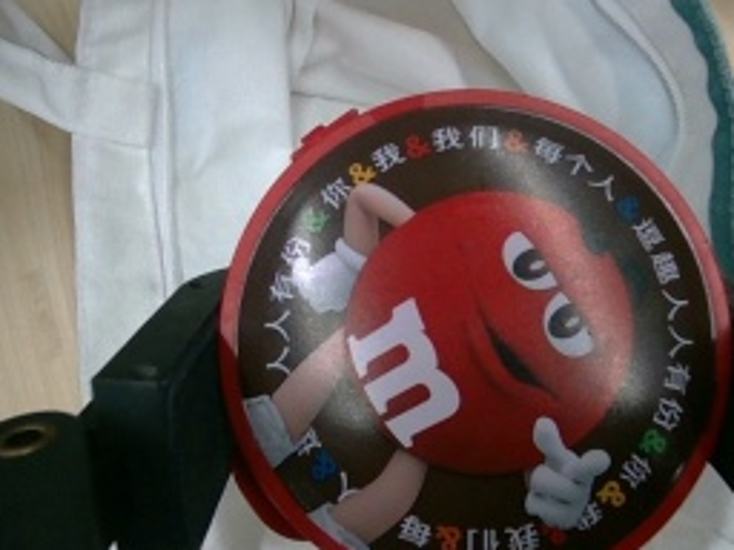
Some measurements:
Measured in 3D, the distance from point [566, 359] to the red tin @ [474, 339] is 1.0 cm.
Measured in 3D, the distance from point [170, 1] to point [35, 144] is 9.1 cm.
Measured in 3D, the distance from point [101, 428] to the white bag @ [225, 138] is 20.3 cm.
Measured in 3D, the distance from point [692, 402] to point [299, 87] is 23.5 cm.
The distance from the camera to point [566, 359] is 6.8 cm.
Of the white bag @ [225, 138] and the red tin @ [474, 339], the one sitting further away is the white bag.
